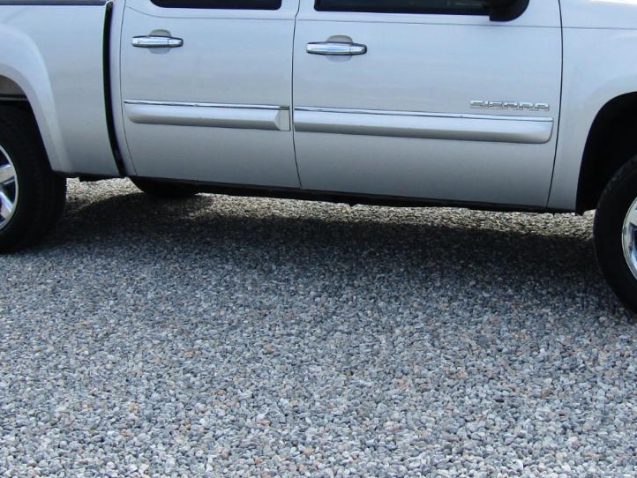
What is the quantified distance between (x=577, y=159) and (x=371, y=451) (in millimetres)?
1779

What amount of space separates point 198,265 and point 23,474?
2457mm

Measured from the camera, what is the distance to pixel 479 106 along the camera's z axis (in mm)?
4784

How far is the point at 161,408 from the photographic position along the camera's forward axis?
13.3 ft

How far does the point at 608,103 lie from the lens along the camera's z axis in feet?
15.2

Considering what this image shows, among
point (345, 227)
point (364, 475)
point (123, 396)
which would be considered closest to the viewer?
point (364, 475)

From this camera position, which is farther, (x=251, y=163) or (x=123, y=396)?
(x=251, y=163)

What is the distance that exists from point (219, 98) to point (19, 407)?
6.34 feet

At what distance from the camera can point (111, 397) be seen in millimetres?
4179

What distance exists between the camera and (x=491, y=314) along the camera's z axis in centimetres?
494

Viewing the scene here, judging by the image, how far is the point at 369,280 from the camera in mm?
5519

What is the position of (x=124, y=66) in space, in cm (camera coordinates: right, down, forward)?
(-100, -89, 557)

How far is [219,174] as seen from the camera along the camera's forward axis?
18.3 ft

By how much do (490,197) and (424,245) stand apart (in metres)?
1.23

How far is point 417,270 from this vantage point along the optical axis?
5666 mm

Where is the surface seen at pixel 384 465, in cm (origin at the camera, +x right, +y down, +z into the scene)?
(22, 74, 355)

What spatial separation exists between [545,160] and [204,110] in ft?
5.73

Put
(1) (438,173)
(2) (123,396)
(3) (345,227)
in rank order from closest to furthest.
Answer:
(2) (123,396) < (1) (438,173) < (3) (345,227)

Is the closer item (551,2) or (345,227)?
(551,2)

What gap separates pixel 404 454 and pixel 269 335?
4.24 ft

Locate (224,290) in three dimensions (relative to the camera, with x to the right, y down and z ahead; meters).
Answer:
(-0.47, 0.26, 5.45)

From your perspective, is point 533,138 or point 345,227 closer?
point 533,138

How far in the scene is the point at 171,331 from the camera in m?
4.88
